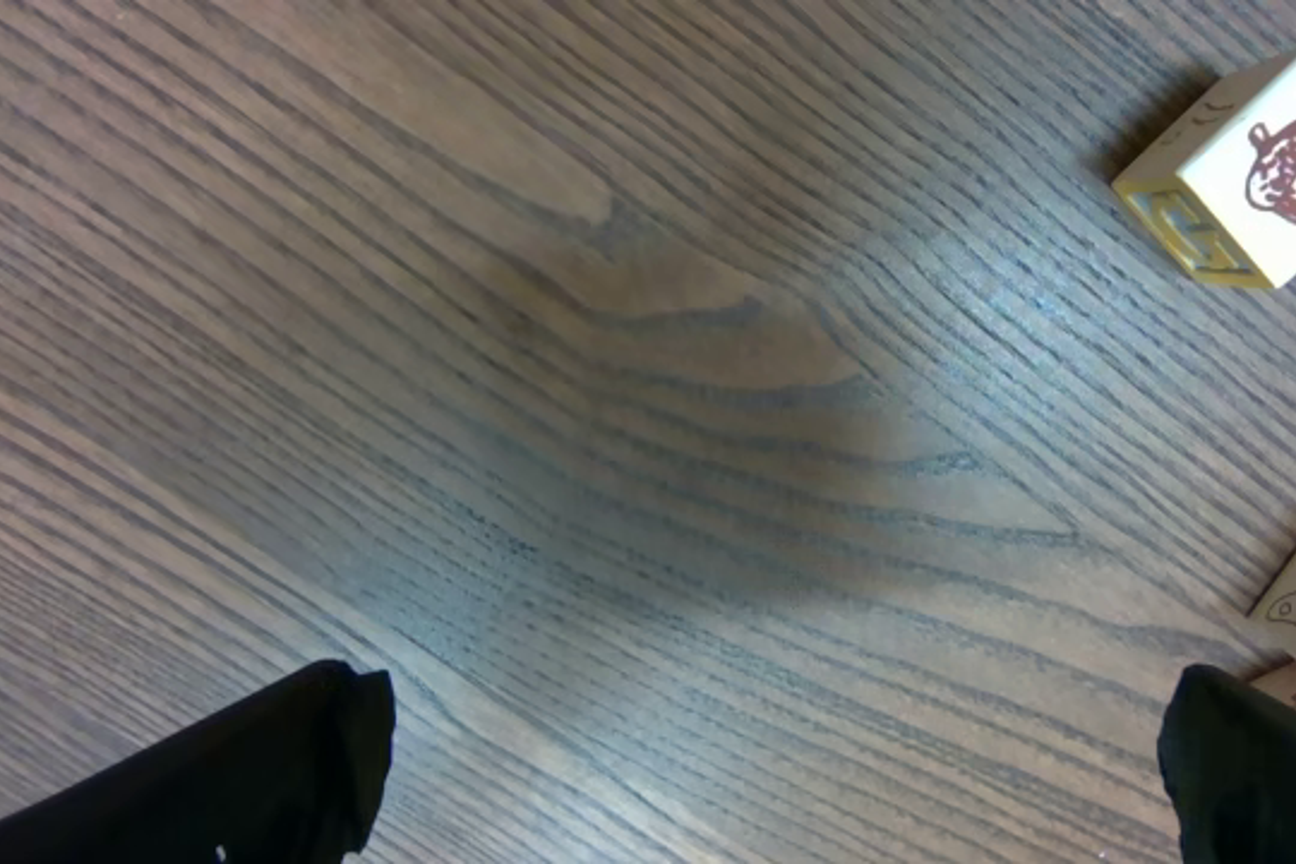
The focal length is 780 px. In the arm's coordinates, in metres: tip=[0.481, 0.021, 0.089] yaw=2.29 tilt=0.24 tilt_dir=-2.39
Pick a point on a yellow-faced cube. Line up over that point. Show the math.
Yellow-faced cube: at (1280, 159)
Spot straight below the gripper: (748, 492)
Gap right in the image ≈ 0.094 m
Gap up in the image ≈ 0.073 m
Image right, in the arm's axes = (cos(yaw), sin(yaw)) = (cos(2.29), sin(2.29)) = (-0.659, 0.752)
Image up, in the arm's axes = (-sin(yaw), cos(yaw)) = (-0.752, -0.659)
Move = gap right * image right + gap up * image up = 0.094 * (-0.659, 0.752) + 0.073 * (-0.752, -0.659) = (-0.117, 0.023) m
New position = tip + move = (0.481, 0.021) + (-0.117, 0.023) = (0.364, 0.044) m
Distance to move = sqrt((-0.117)^2 + 0.023^2) = 0.119 m
Lined up before moving (within 0.02 m)? 0.119 >= 0.02, so no
